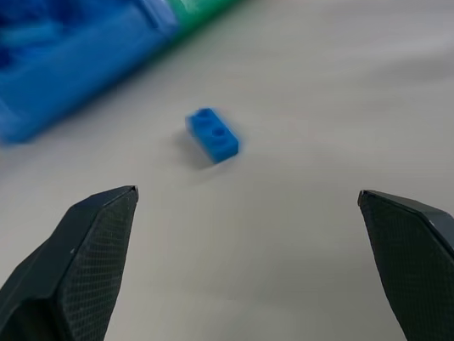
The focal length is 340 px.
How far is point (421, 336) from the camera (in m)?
0.071
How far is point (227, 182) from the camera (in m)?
0.169
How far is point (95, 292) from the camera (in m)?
0.069
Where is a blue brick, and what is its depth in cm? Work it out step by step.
Position in the image: (215, 137)
Endpoints: (200, 145), (225, 124)
Size in pixels = sqrt((225 - 200)**2 + (145 - 124)**2) = 33 px
True size ~ 1.7 cm
Depth = focal length * true size / size in pixels = 340 * 1.7 / 33 = 17.5 cm
